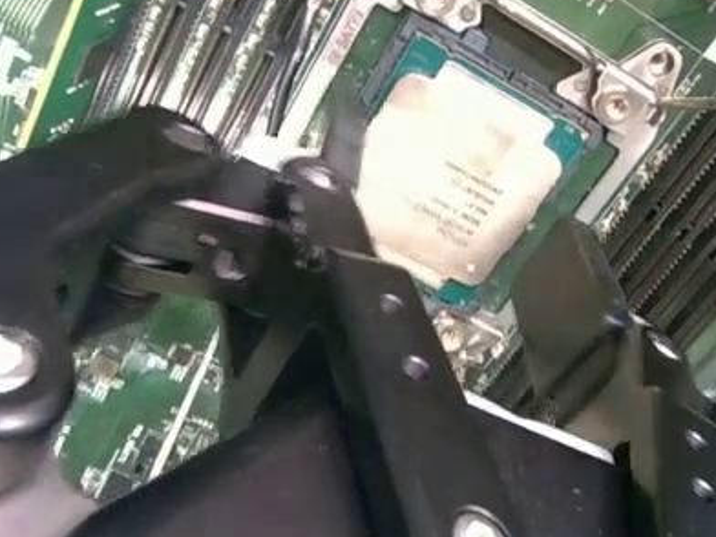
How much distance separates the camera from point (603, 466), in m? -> Approximately 0.089 m
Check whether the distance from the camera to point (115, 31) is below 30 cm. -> Yes
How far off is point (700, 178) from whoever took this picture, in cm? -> Approximately 16.8 cm
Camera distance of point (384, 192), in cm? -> Approximately 16.6 cm
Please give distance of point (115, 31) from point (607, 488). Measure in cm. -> Approximately 12.8 cm
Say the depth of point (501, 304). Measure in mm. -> Approximately 187 mm
